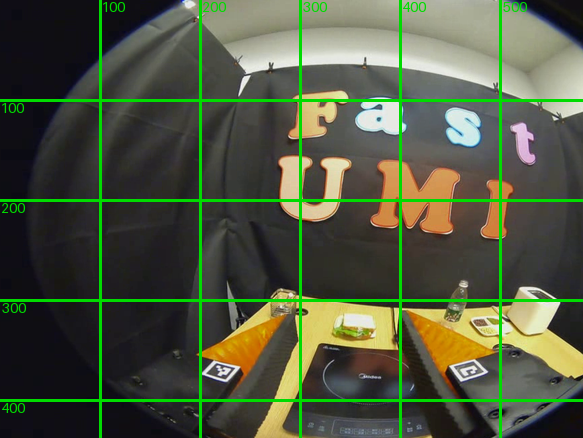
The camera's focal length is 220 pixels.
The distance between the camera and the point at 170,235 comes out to 751 mm.
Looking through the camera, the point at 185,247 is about 816 mm away.
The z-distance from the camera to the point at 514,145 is 517 mm.
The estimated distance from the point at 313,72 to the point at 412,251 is 1114 mm.
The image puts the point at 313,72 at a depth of 889 mm.
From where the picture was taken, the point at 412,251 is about 724 mm away.
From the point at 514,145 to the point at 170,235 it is 1563 mm.
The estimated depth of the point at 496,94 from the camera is 528 mm.
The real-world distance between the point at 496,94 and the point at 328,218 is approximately 1178 mm.
